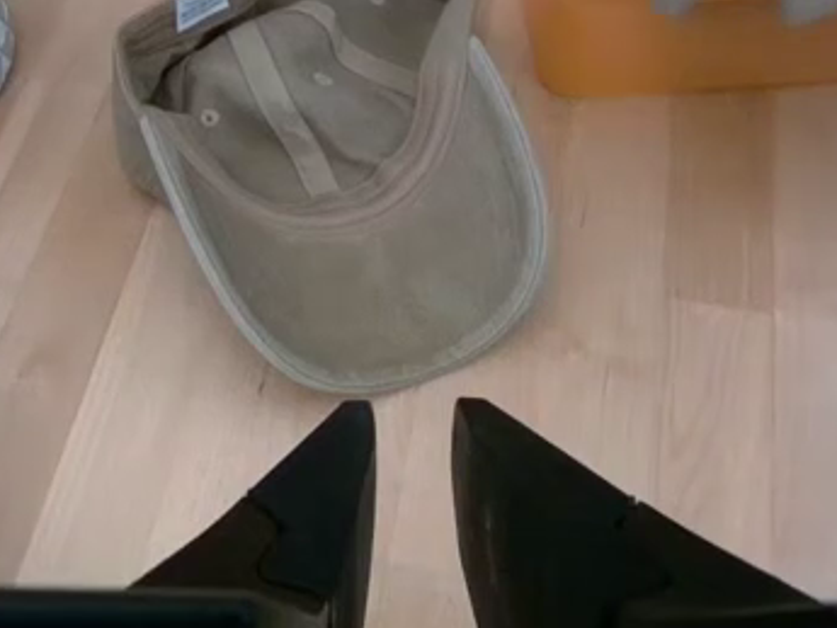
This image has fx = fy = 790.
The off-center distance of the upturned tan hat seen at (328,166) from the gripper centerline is 0.8 centimeters to the left.
